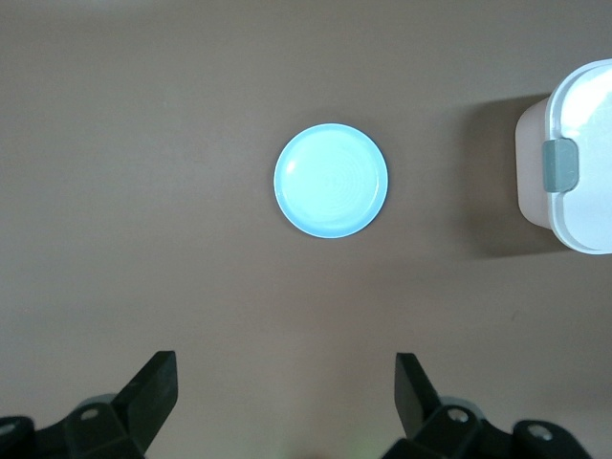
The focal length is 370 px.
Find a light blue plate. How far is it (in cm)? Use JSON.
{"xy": [330, 174], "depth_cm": 61.7}
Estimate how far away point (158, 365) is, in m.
0.135
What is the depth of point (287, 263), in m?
0.648
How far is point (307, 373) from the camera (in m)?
0.675
